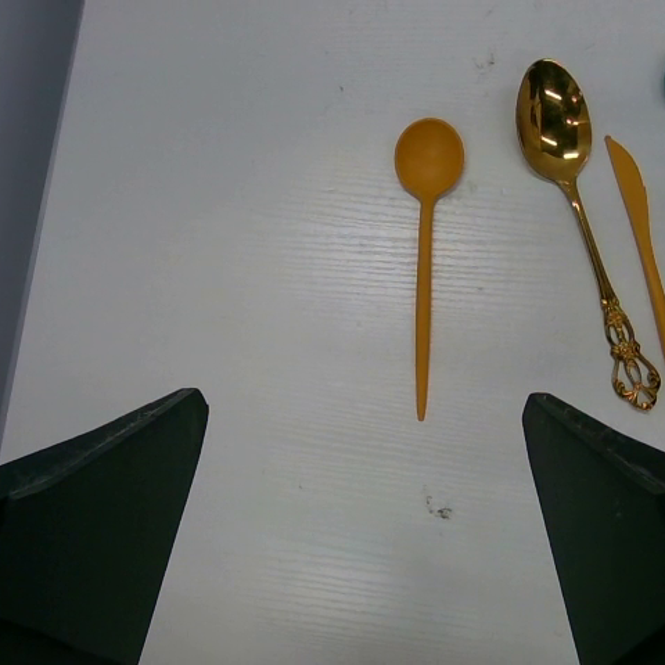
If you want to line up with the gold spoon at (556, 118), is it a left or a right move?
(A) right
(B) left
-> A
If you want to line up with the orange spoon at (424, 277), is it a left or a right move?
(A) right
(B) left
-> A
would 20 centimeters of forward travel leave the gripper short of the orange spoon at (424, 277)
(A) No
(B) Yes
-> A
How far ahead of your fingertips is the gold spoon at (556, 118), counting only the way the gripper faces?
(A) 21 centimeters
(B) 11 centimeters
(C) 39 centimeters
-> A
